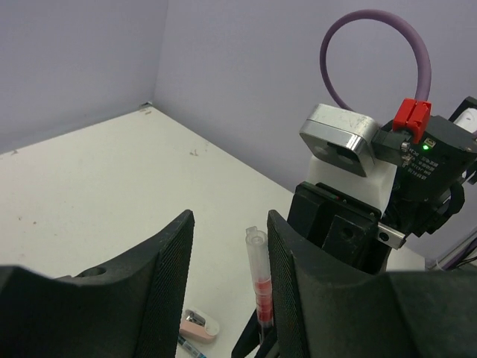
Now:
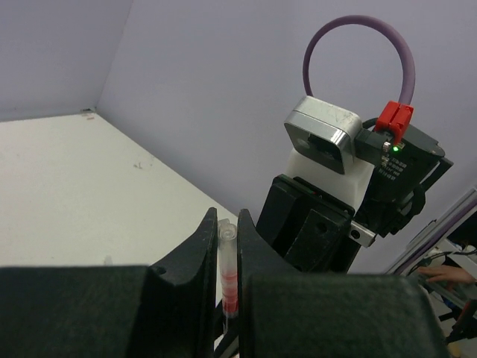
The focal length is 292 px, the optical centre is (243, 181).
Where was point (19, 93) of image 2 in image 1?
[86, 102]
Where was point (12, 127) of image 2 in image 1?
[85, 133]
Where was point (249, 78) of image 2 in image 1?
[292, 51]
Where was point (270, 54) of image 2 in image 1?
[312, 20]
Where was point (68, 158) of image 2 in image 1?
[133, 155]
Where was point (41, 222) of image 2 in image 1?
[116, 217]
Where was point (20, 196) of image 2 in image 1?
[98, 195]
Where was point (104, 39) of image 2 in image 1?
[149, 36]
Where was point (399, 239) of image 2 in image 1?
out of view
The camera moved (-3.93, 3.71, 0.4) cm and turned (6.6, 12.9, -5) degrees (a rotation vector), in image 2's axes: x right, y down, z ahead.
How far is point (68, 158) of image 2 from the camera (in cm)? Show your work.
In image 1: (133, 155)
Lens distortion: small
Without the rotation = (133, 155) rotated by (-6.6, -12.9, 5) degrees = (52, 174)
Disparity in x = 52 - 68 = -16 px
Pixels from centre = 52 - 243 = -191 px
Depth = (focal length × move right - pixels from centre × move ahead) / disparity = (292 × (-3.93) - (-191) × 0.4) / (-16) = (-1147.56 - (-76.4)) / (-16) = -1071.16 / (-16) = 66.9 cm
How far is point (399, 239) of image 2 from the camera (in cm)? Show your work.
In image 1: out of view, so can't triangulate
Depth by eye ≈ 78.3 cm
